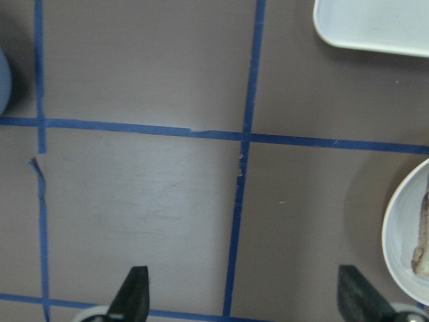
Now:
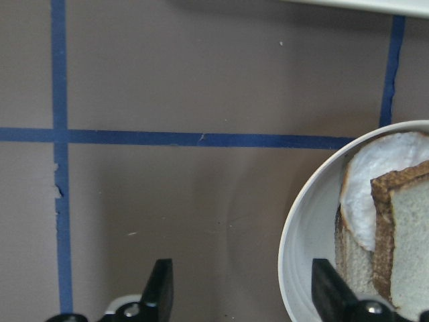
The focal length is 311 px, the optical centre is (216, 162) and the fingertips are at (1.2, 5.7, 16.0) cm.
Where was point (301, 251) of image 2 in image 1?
[395, 223]
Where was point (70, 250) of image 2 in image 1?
[241, 209]
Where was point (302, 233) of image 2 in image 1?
[397, 211]
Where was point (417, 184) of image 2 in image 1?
out of view
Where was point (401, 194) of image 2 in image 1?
out of view
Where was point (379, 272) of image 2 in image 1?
out of view
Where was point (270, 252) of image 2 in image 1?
[373, 222]
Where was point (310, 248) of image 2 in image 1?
[401, 222]
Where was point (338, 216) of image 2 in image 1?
[425, 200]
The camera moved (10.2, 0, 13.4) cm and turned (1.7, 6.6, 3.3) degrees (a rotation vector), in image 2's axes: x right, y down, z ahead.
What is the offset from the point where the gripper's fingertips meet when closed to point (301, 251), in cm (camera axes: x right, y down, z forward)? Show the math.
In image 1: (395, 223)
Lens distortion: small
Without the rotation = (395, 223) rotated by (-1.7, -6.6, -3.3) degrees = (354, 220)
Shift in x = 354 − 301 = 53 px
Pixels from centre = 354 − 216 = 138 px
Depth = (focal length × move right − pixels from centre × move ahead) / shift = (311 × 10.2 − 138 × 13.4) / 53 = (3172.2 − 1849.2) / 53 = 1323 / 53 = 25.0 cm
Right of the camera = (x − centre x) × depth / focal length = (301 − 216) × 25.0 / 311 = 6.8 cm
Down from the camera = (y − centre y) × depth / focal length = (251 − 162) × 25.0 / 311 = 7.2 cm
From the fingertips = (right, down, depth) − fingertips = (6.8, 7.2, 25.0) − (1.2, 5.7, 16.0) = (5.6, 1.5, 9.0) cm
Would the fingertips close on that exact spot? no
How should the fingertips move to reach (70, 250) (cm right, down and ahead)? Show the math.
In image 1: (241, 209)
Lens distortion: small
Without the rotation = (241, 209) rotated by (-1.7, -6.6, -3.3) degrees = (208, 218)
Shift in x = 208 − 70 = 138 px
Pixels from centre = 208 − 216 = -8 px
Depth = (focal length × move right − pixels from centre × move ahead) / shift = (311 × 10.2 − (-8) × 13.4) / 138 = (3172.2 − (-107.2)) / 138 = 3279.4 / 138 = 23.8 cm
Right of the camera = (x − centre x) × depth / focal length = (70 − 216) × 23.8 / 311 = -11.2 cm
Down from the camera = (y − centre y) × depth / focal length = (250 − 162) × 23.8 / 311 = 6.7 cm
From the fingertips = (right, down, depth) − fingertips = (-11.2, 6.7, 23.8) − (1.2, 5.7, 16.0) = (-12.4, 1.0, 7.8) cm
Would the fingertips close on that exact spot? no
